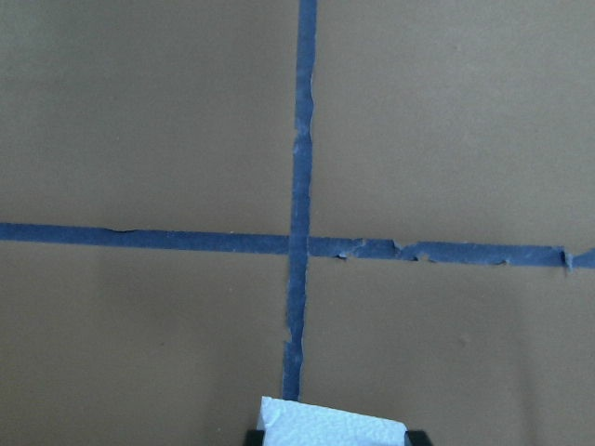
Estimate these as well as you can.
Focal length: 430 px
Q: What's the distance between the surface at (125,74) and the surface at (306,334)? In cm, please.
A: 17.4 cm.
Q: What's the distance between the surface at (350,426) and the surface at (528,146)? In cm, please.
A: 15.6 cm.
Q: What's the distance between the surface at (294,360) and the surface at (379,209)? In cm, please.
A: 8.5 cm.
Q: Can you tell if the surface at (403,187) is closer to the camera than the surface at (350,426)? Answer yes or no.
A: No.
Q: camera to the surface at (294,360) distance pls
In cm, please.
A: 20.9 cm.
Q: Estimate the distance between the camera and the surface at (528,146). In cm, please.
A: 21.2 cm.
